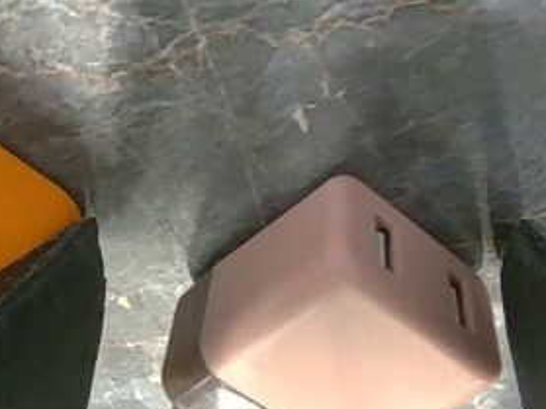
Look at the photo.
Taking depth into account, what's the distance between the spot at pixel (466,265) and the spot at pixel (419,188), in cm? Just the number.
1.7
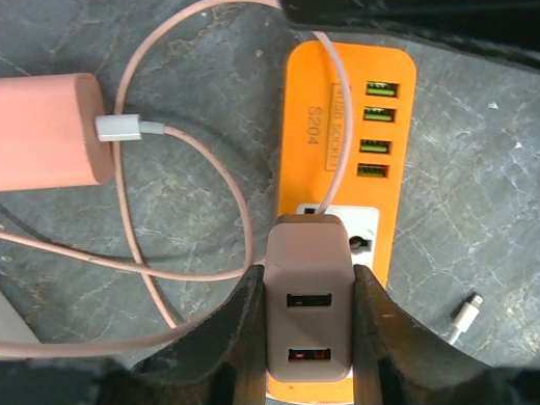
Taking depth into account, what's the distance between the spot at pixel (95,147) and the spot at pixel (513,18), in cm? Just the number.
15.7
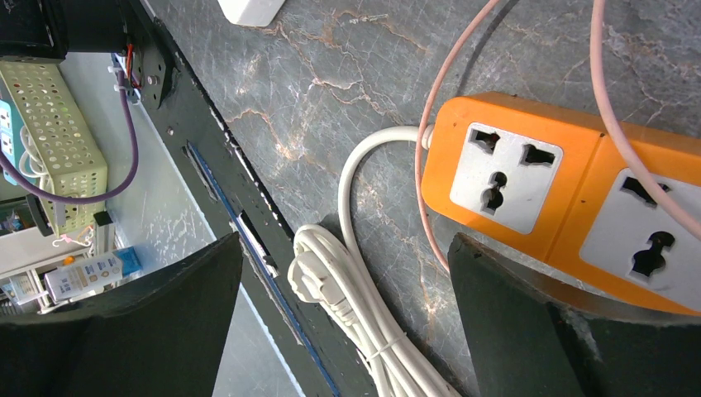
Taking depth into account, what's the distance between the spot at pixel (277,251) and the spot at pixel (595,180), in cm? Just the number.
25.0
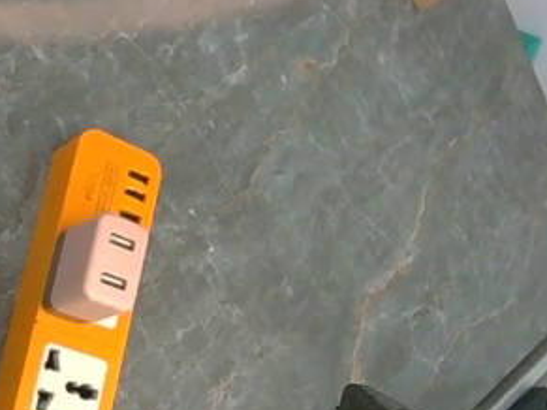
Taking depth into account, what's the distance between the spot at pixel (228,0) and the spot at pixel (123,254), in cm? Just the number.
23.7
